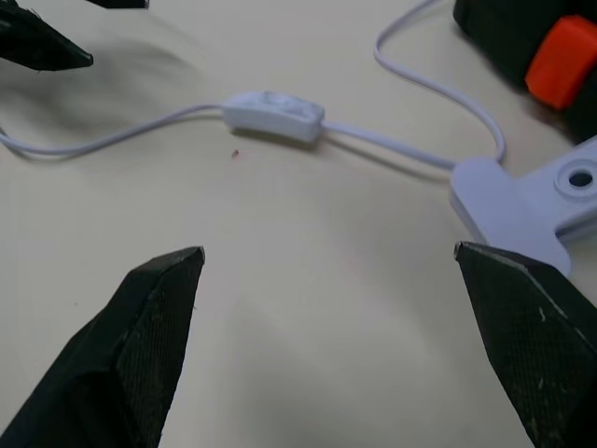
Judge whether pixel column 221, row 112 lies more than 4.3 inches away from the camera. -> yes
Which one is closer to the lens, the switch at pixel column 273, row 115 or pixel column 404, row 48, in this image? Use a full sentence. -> Of the switch at pixel column 273, row 115 and pixel column 404, row 48, the lower depth value goes to the switch at pixel column 273, row 115.
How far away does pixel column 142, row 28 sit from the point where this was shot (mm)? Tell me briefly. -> Pixel column 142, row 28 sits 298 millimeters from the camera.
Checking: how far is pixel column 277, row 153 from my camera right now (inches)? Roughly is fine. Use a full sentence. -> Seen from the camera, pixel column 277, row 153 lies at a depth of 9 inches.
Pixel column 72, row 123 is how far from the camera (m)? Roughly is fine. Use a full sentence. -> The range from the camera to pixel column 72, row 123 is 0.24 meters.
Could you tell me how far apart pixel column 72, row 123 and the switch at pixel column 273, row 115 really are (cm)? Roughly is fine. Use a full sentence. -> The segment joining pixel column 72, row 123 and the switch at pixel column 273, row 115 has a length of 13 centimeters.
